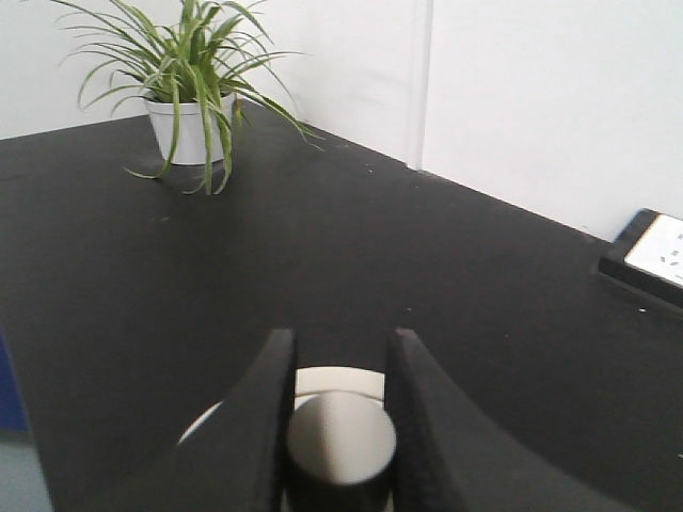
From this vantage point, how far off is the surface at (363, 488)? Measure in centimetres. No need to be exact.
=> 9 cm.
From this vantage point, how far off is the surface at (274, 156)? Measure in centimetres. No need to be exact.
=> 111 cm.
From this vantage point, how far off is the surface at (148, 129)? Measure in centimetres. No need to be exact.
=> 129 cm.
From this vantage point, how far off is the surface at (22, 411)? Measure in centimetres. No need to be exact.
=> 50 cm.
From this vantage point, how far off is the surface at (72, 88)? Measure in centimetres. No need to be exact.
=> 129 cm.
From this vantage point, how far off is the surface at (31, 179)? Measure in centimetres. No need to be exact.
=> 101 cm.
